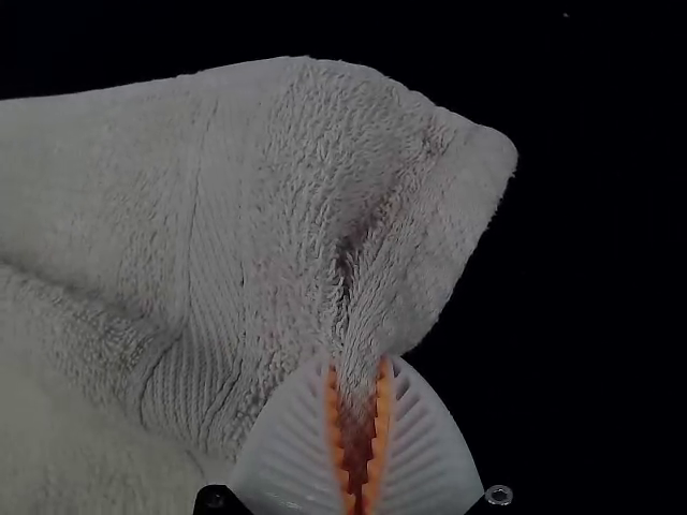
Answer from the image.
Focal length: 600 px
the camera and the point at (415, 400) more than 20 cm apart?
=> No.
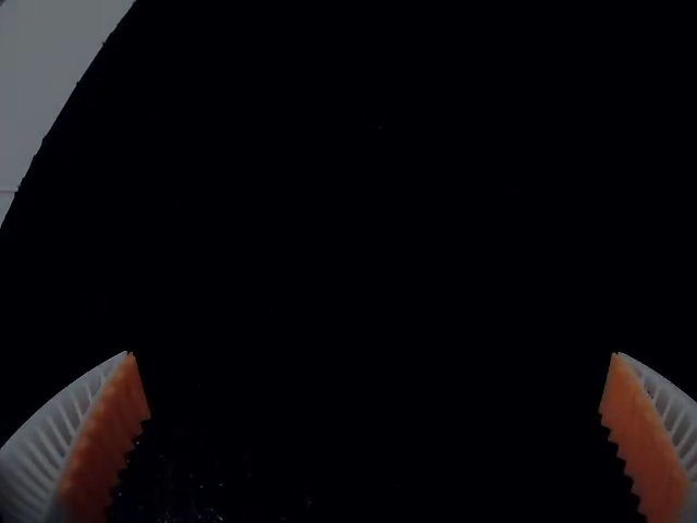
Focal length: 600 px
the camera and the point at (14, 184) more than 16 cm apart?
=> Yes.
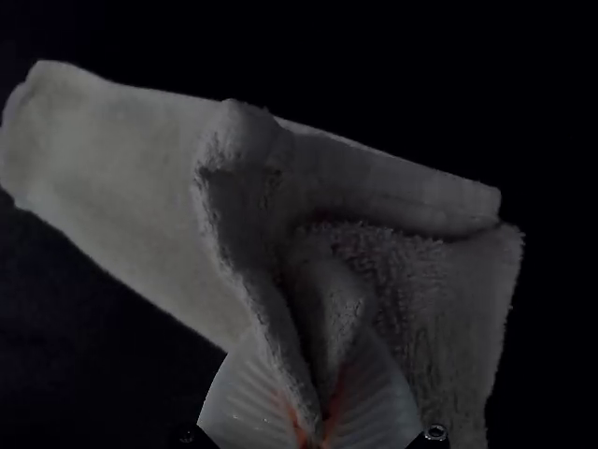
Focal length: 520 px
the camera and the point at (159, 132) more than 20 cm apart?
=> Yes.
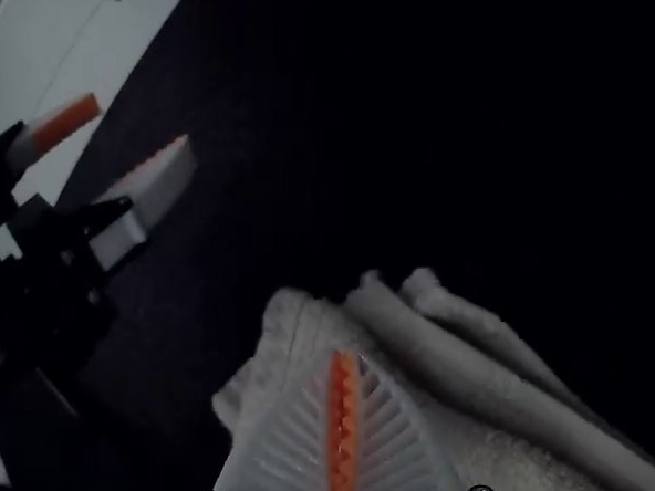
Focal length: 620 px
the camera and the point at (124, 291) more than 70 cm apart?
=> No.
